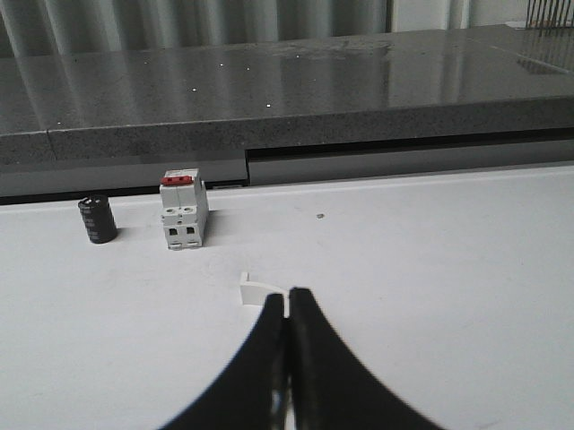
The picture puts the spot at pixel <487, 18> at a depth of 104 centimetres.
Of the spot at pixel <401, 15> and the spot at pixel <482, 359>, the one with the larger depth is the spot at pixel <401, 15>.
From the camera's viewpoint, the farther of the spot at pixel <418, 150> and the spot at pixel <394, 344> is the spot at pixel <418, 150>.
